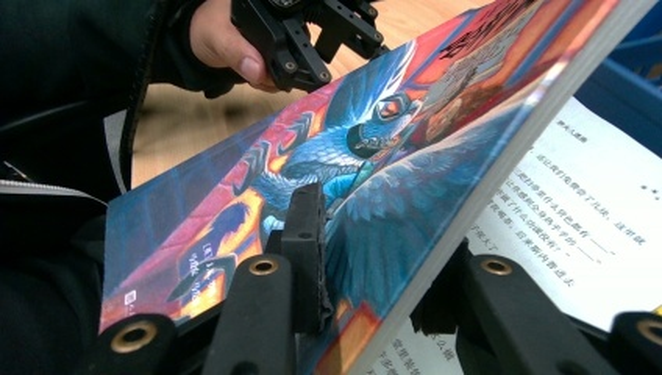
the spot at (456, 214) to the spot at (528, 282) dist (inches): 0.7
the spot at (152, 100) to the spot at (81, 75) dist (inches): 3.0
the spot at (439, 247) to the spot at (188, 41) dist (inches): 11.1
measured depth of the spot at (456, 214) (inches): 2.7
camera-to-spot at (528, 282) distance (inches): 2.6
farther target (the spot at (188, 41), the spot at (495, 288)): spot at (188, 41)
